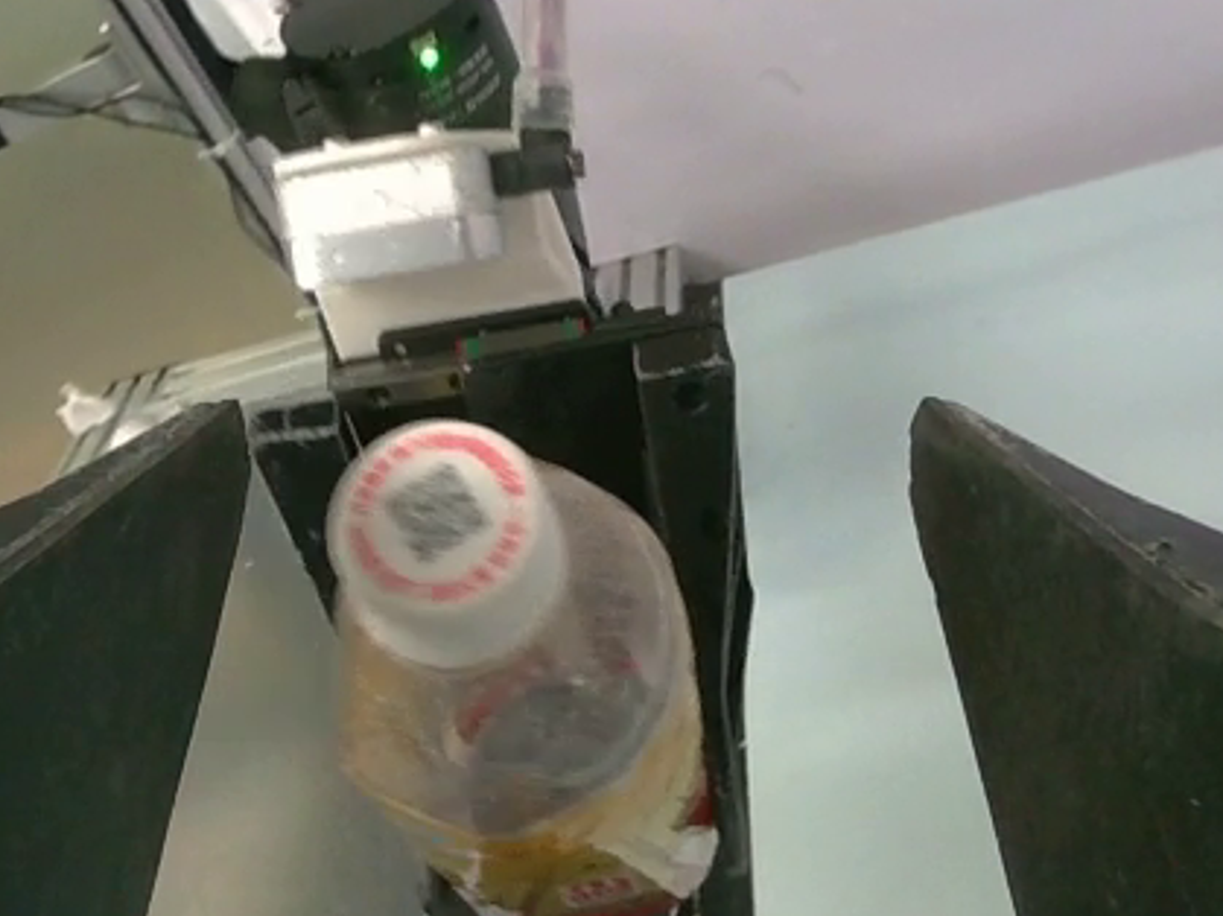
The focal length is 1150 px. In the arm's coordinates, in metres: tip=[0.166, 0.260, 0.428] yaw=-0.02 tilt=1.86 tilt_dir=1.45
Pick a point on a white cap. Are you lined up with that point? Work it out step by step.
White cap: at (445, 544)
Going straight down, the gripper lands: below the picture
Error right in the picture ≈ -0.024 m
Error up in the picture ≈ -0.001 m
Picture right, in the arm's axes = (cos(yaw), sin(yaw)) = (cos(-0.02), sin(-0.02)) = (1.000, -0.020)
Picture up, in the arm's axes = (-sin(yaw), cos(yaw)) = (0.020, 1.000)
Move = error right × picture right + error up × picture up = -0.024 × (1.000, -0.020) + (-0.001) × (0.020, 1.000) = (-0.024, -0.001) m
Target = tip + move = (0.166, 0.260) + (-0.024, -0.001) = (0.142, 0.259) m
Length of the move = √((-0.024)² + (-0.001)²) = 0.024 m
Lined up (within 0.02 m)? 0.024 ≥ 0.02, so no
